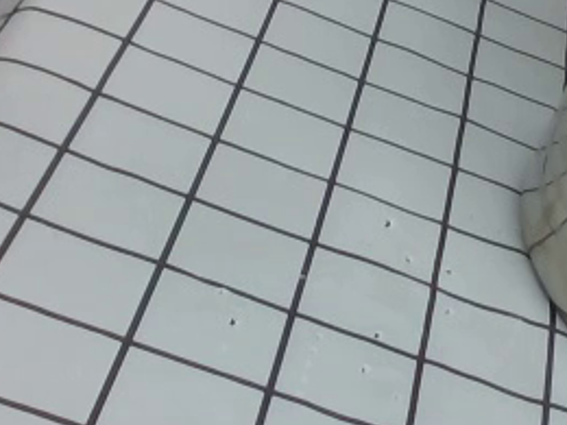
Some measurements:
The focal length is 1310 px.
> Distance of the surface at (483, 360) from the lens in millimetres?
493
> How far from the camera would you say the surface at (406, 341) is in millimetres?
490
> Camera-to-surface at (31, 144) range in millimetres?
514
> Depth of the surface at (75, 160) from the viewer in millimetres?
515
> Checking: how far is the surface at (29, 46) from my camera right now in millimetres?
566
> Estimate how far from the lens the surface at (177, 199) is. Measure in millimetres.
516
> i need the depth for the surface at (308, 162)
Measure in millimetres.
560
